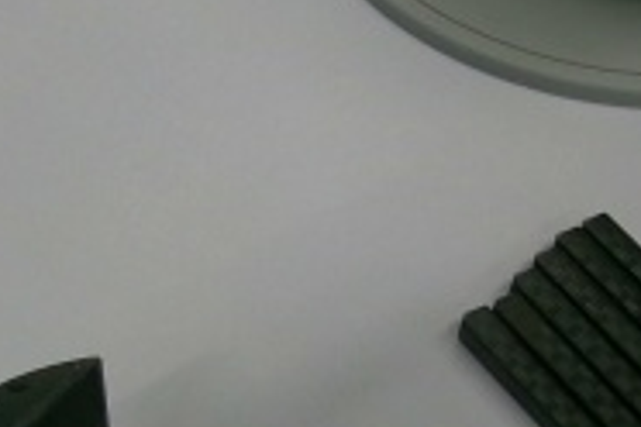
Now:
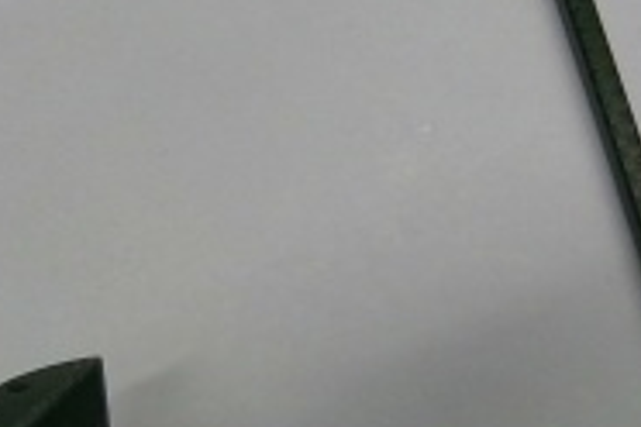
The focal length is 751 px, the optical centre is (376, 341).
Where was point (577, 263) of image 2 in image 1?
out of view
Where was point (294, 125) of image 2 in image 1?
out of view
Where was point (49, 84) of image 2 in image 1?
out of view
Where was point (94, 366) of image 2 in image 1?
on the gripper
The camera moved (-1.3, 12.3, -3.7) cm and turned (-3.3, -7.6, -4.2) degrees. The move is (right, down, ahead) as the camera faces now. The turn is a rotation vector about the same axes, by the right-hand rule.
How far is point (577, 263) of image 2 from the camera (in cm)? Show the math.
Match in image 1: out of view, so can't triangulate
Depth by eye ≈ 12.0 cm
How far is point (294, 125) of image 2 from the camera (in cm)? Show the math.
Match in image 1: out of view, so can't triangulate
Depth by eye ≈ 13.5 cm
